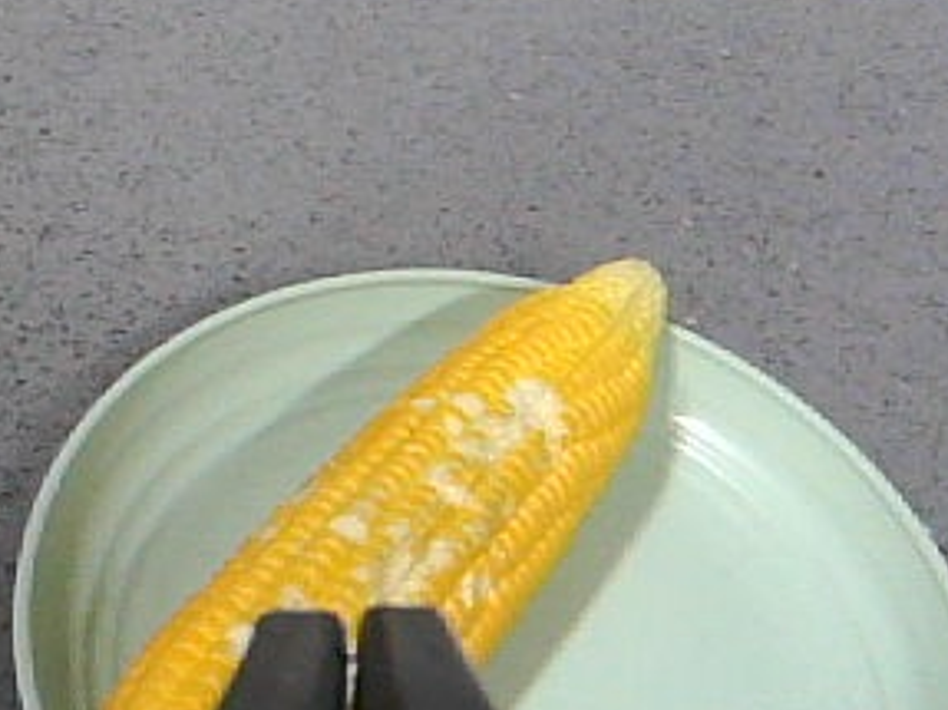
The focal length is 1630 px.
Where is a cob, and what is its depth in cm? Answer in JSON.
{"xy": [457, 503], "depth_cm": 31.7}
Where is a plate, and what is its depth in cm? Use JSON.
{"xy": [741, 678], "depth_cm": 35.2}
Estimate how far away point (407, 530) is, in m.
0.308
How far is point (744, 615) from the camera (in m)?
0.363
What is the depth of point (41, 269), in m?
0.420
